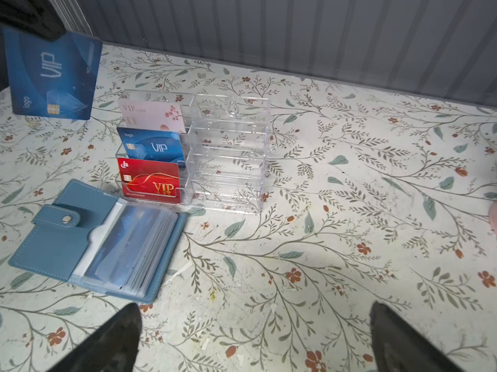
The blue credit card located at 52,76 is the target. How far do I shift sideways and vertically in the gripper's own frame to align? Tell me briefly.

It's 15.7 cm left and 7.7 cm up.

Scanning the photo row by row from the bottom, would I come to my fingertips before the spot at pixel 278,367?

No.

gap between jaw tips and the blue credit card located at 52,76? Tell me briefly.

That's about 22.2 cm.

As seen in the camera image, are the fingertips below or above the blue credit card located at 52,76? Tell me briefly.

The fingertips appear below the blue credit card located at 52,76 in the camera image.

